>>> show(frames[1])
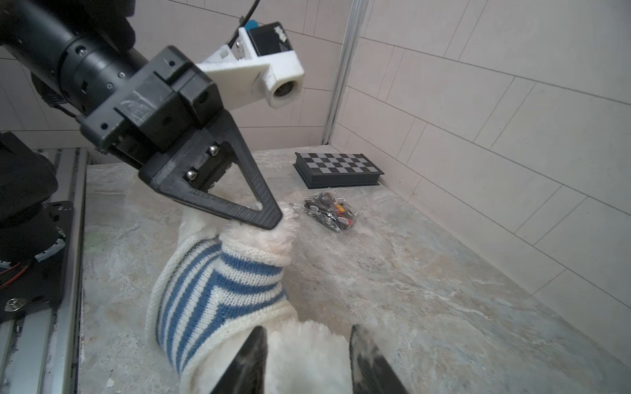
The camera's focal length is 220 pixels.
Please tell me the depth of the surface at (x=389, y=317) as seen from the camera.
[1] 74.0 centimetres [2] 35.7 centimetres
[2]
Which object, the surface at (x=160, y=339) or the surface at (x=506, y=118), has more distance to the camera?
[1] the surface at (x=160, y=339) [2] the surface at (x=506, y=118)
[2]
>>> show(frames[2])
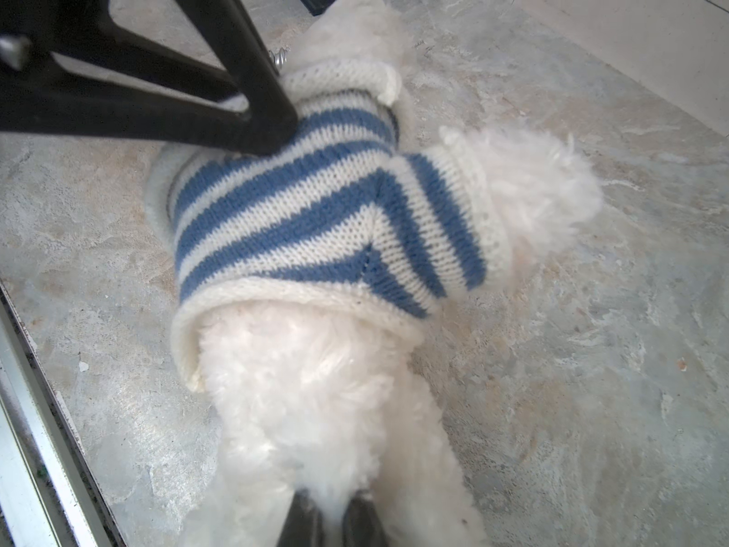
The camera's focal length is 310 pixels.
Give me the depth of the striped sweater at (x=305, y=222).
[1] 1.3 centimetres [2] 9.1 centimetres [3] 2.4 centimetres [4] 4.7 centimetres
[2]
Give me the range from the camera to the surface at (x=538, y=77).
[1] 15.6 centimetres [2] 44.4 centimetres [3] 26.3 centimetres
[2]
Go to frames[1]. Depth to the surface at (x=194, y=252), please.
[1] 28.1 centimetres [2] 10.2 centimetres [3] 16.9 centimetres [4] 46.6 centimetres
[3]
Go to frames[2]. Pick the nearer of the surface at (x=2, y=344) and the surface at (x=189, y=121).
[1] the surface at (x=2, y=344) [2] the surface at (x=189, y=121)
[2]
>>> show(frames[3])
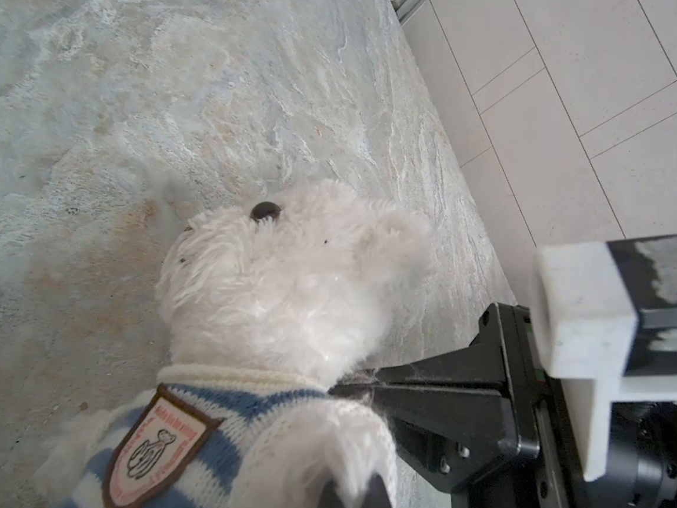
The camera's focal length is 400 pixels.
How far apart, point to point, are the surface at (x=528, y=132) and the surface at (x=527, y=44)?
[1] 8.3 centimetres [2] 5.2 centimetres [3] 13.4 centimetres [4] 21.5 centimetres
[3]
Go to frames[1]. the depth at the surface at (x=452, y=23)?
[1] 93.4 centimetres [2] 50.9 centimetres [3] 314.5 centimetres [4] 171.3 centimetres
[2]
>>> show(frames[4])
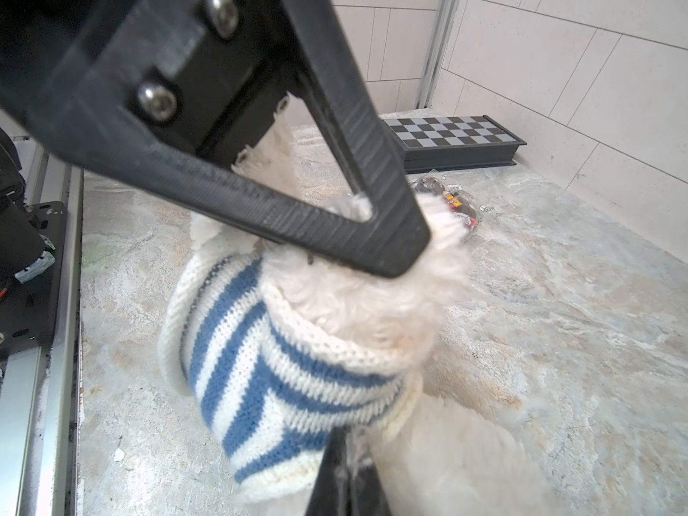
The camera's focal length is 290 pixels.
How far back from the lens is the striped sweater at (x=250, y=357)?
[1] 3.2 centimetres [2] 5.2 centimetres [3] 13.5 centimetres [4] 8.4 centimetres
[4]
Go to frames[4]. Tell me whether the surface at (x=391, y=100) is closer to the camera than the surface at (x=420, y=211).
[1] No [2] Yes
[1]
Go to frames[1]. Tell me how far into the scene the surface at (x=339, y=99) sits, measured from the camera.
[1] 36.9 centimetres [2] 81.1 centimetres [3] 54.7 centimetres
[2]
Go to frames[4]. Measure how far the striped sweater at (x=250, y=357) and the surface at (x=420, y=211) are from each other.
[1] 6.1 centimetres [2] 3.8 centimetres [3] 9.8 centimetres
[1]
